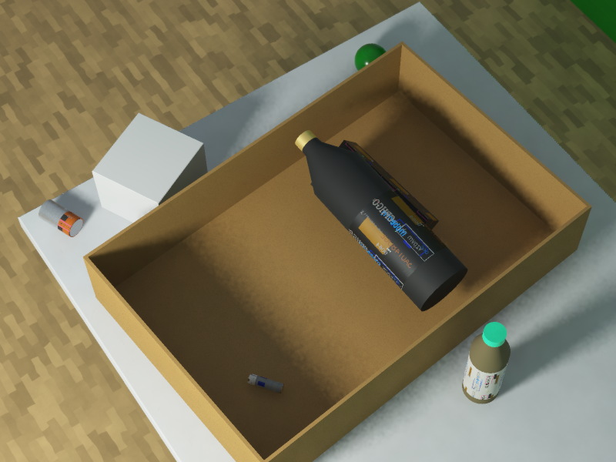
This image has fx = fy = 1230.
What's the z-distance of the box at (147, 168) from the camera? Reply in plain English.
The distance between the camera and the box at (147, 168) comes out to 1.82 m.
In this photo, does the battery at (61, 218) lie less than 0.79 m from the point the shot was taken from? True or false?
false
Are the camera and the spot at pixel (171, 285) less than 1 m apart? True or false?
false
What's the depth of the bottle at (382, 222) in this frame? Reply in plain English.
The depth of the bottle at (382, 222) is 1.73 m.
